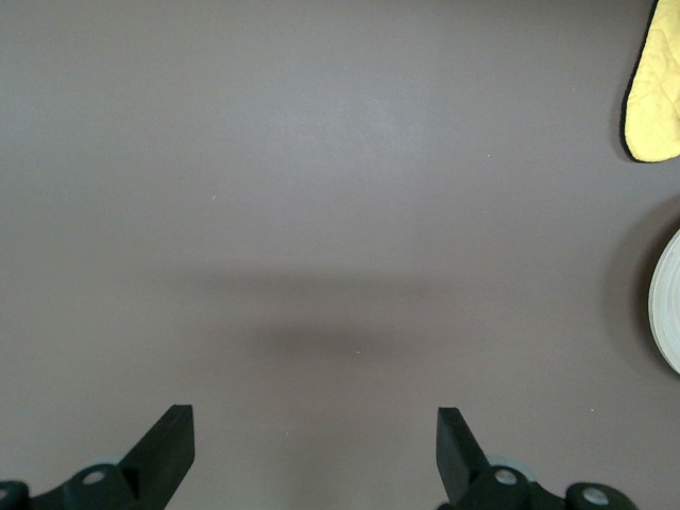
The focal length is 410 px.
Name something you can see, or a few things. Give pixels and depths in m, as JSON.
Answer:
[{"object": "table", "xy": [315, 430], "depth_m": 0.604}]

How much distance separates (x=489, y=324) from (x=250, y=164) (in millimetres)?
398

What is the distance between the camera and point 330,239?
1.830 feet

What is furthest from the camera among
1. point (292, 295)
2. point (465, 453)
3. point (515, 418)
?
point (515, 418)

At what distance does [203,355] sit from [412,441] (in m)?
0.332

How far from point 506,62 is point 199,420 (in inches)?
25.55

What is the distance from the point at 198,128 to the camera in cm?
53.2

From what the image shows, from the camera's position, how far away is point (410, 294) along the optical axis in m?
0.574

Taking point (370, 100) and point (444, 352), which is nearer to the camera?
point (370, 100)

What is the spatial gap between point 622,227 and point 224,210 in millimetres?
547

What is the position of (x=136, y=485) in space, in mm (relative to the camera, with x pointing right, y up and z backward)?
(-57, -62, -112)

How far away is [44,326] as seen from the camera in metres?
0.571

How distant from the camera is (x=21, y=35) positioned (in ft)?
1.671

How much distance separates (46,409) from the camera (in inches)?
23.25

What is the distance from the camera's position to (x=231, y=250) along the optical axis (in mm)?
558

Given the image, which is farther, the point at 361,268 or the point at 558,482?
the point at 558,482

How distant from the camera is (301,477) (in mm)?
617

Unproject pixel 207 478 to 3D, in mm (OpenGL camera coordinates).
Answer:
(-204, -329, -614)
